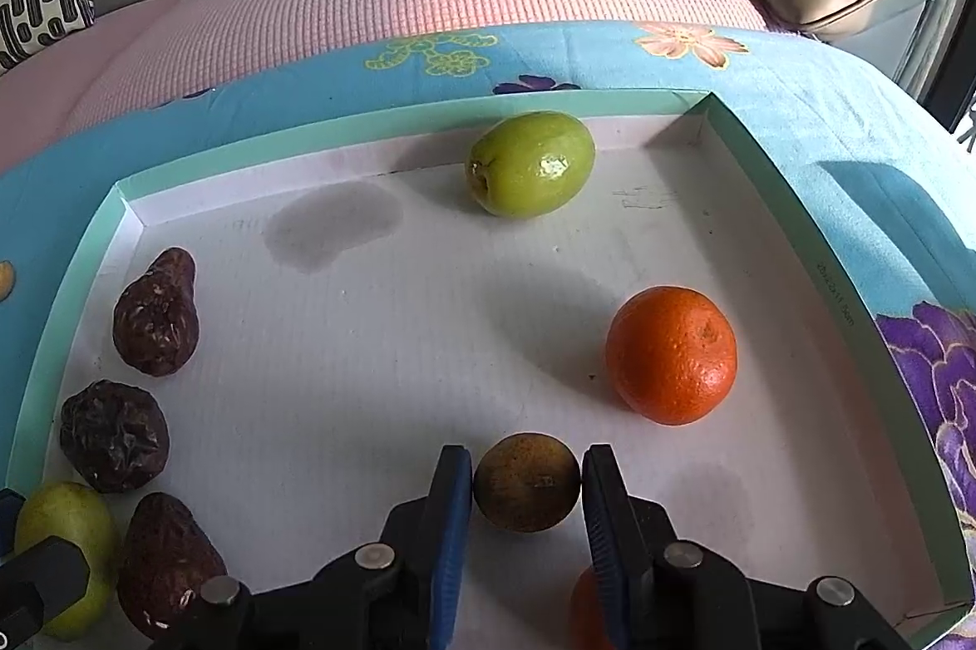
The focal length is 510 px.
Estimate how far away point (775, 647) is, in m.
0.064
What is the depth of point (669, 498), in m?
0.137
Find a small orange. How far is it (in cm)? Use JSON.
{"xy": [590, 642], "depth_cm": 9.9}
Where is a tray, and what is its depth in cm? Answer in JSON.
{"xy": [378, 322], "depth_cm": 17.0}
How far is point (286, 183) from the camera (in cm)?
20.7
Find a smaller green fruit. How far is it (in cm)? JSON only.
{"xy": [530, 161], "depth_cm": 17.1}
